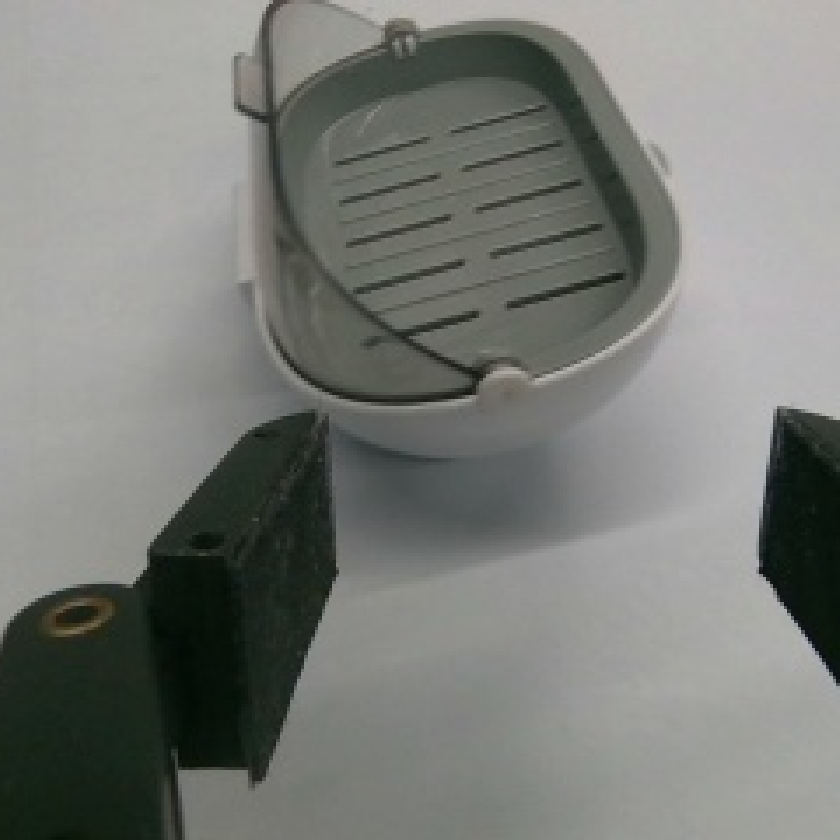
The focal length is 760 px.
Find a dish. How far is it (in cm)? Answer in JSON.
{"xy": [470, 229], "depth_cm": 17.7}
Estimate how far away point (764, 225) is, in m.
0.25
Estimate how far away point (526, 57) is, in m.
0.20
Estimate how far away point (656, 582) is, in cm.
16.6
